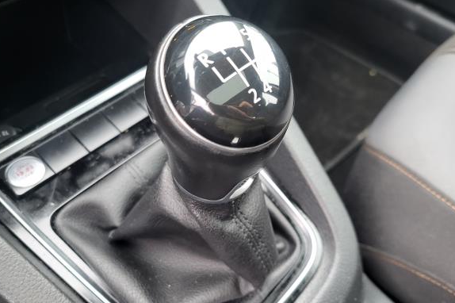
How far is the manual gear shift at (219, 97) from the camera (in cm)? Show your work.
Edges: (216, 16), (216, 202)
True size ≈ 7.3 cm
Size in pixels = 202 - 16 = 186 px
Focal length ≈ 380 px
Distance = focal length · true size / size in pixels = 380 · 7.3 / 186 = 14.9 cm
